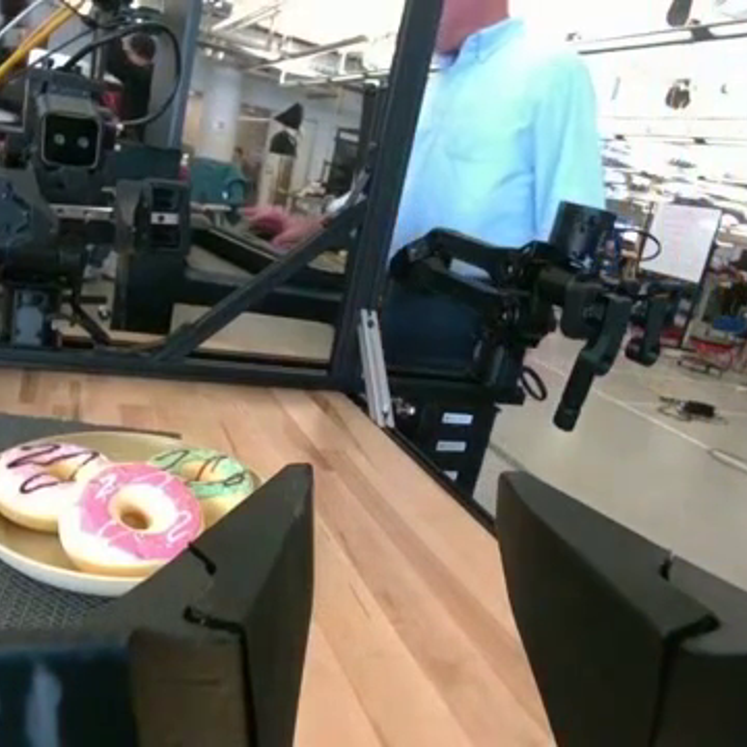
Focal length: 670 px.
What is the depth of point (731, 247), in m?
4.351
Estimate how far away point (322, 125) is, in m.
3.861
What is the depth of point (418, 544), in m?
0.491
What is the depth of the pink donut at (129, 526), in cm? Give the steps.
True size ≈ 7.6 cm
Edge pixels: (83, 568), (172, 478)
Size in pixels = √((172 - 83)² + (568 - 478)²) = 127 px
Distance from the camera = focal length · true size / size in pixels = 670 · 7.6 / 127 = 40.1 cm
